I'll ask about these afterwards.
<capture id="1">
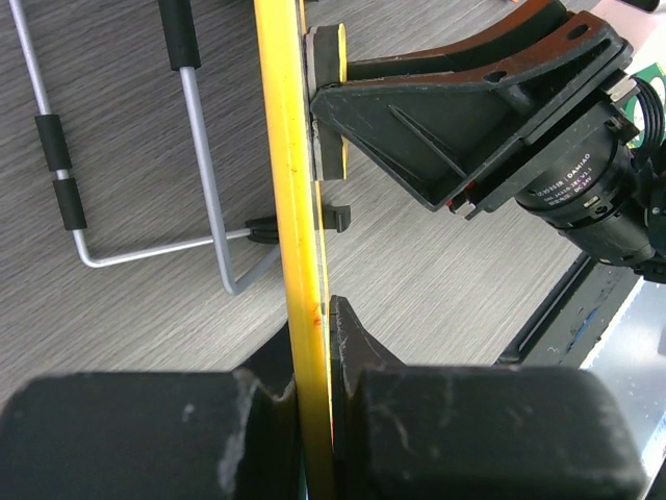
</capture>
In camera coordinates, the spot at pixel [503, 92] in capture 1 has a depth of 17.8 centimetres.
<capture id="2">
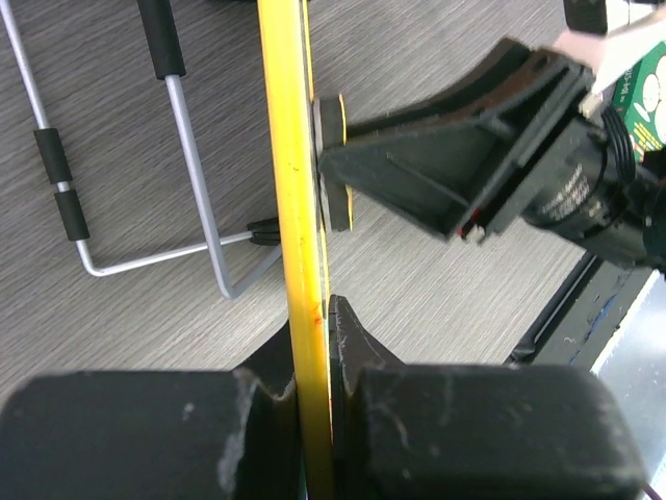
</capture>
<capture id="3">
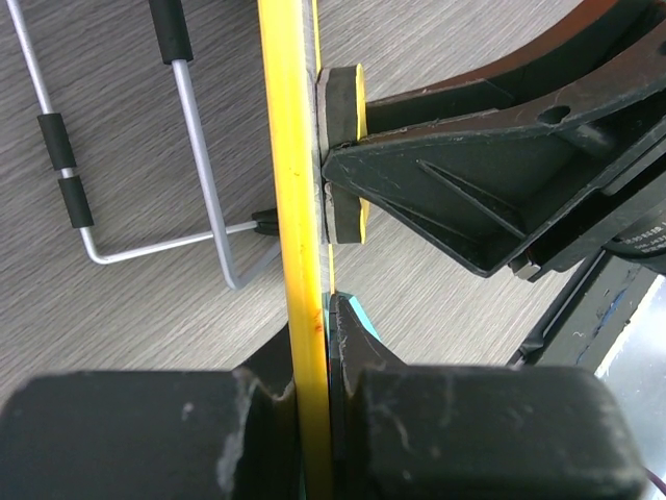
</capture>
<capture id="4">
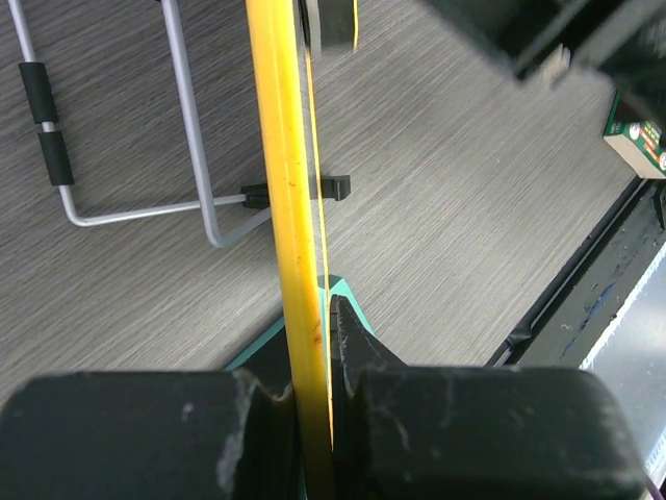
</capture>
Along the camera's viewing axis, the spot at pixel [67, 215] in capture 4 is 21.0 centimetres out.
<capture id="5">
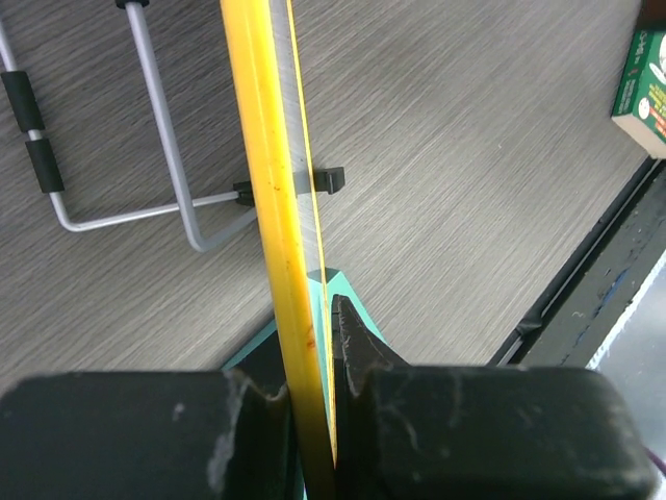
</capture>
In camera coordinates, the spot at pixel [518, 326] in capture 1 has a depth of 47.2 centimetres.
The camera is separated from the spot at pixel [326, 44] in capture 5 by 28.0 centimetres.
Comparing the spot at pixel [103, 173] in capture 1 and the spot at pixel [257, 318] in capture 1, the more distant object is the spot at pixel [257, 318] in capture 1.
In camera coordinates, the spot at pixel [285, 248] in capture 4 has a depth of 6.9 centimetres.
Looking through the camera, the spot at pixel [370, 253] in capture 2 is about 32.9 centimetres away.
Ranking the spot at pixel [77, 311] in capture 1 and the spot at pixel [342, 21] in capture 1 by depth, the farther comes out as the spot at pixel [342, 21] in capture 1.
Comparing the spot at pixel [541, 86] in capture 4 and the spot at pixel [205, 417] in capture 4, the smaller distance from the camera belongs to the spot at pixel [205, 417] in capture 4.
